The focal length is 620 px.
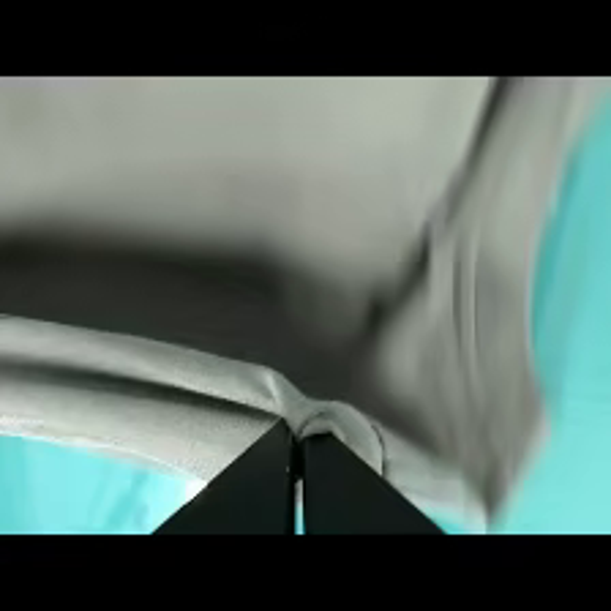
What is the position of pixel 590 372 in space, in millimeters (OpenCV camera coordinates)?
(136, 14, 262)

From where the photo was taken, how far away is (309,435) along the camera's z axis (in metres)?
0.150

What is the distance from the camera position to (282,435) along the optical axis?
150 mm

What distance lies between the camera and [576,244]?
0.791ft

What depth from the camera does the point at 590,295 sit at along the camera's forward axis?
249mm

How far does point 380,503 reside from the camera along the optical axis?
11.3cm

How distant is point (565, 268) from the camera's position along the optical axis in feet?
0.806

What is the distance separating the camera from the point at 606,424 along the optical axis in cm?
27.1

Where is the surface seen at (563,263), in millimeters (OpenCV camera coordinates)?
(116, -30, 245)

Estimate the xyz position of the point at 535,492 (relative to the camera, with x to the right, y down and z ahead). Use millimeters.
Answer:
(125, 71, 290)

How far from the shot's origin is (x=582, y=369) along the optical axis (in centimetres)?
26.2

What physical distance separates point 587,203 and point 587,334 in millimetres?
54

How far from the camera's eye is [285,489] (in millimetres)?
132
